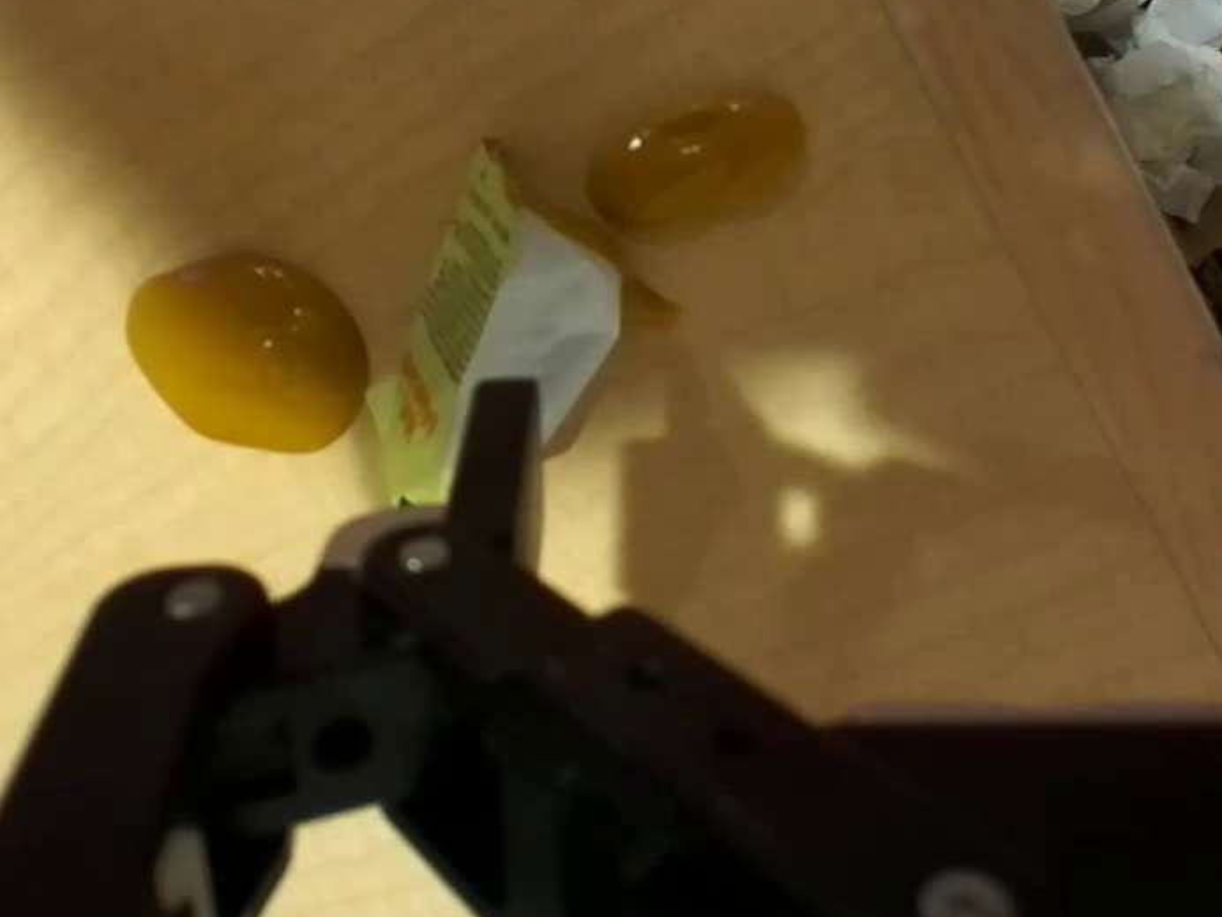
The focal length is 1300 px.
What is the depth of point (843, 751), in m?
0.08
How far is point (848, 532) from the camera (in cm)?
23.5
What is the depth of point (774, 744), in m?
0.09
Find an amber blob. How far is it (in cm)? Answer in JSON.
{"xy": [246, 340], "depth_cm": 24.4}
